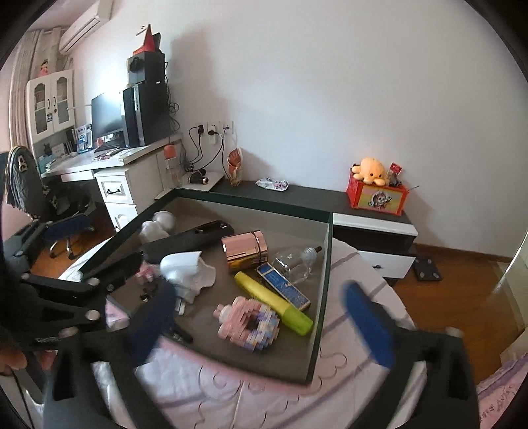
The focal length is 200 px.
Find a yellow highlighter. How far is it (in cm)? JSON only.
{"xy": [292, 317], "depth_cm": 18.4}
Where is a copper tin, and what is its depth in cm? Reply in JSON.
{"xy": [246, 250], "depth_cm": 24.3}
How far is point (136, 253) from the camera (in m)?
0.125
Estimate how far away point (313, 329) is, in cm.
17.5
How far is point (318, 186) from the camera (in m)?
1.228
